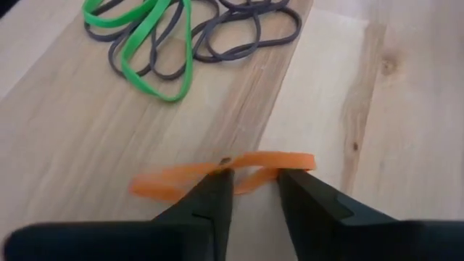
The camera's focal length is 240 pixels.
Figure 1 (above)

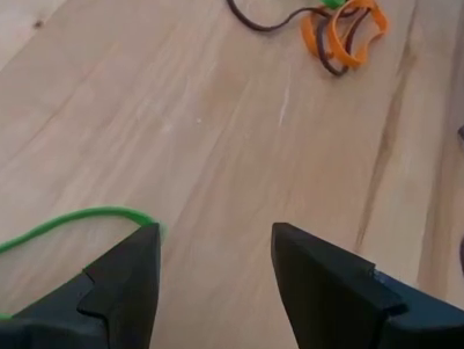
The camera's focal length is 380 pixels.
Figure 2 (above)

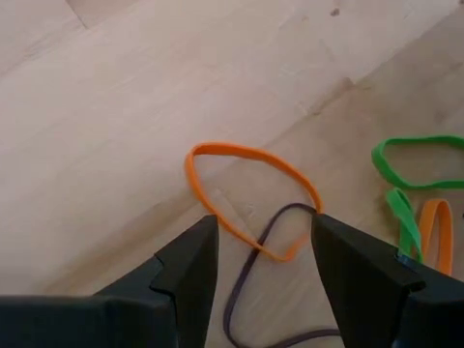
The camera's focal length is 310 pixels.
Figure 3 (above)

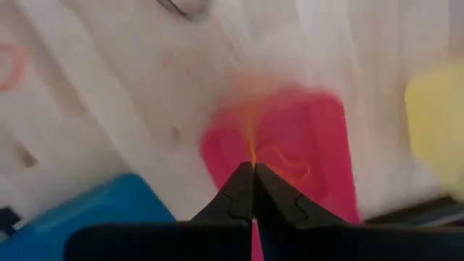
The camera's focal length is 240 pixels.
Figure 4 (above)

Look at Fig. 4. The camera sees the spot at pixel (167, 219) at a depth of 296 mm.
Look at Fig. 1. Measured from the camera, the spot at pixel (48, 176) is 84 mm away.
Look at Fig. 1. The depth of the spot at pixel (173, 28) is 102 mm.
